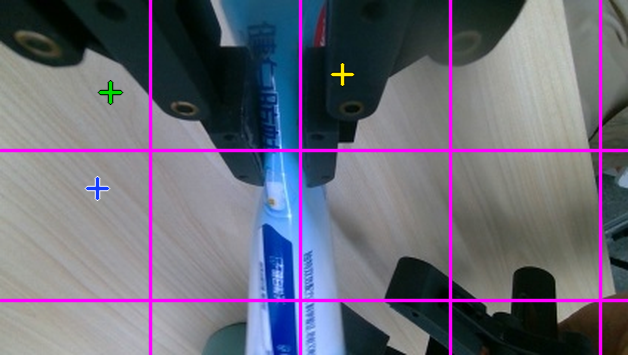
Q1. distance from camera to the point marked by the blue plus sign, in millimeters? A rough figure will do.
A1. It's 208 mm away.

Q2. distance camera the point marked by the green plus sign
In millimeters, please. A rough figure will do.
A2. Close to 185 mm.

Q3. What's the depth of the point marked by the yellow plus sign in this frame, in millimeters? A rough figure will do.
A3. Approximately 61 mm.

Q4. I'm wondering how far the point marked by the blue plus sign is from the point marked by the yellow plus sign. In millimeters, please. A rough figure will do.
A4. Estimated: 210 mm.

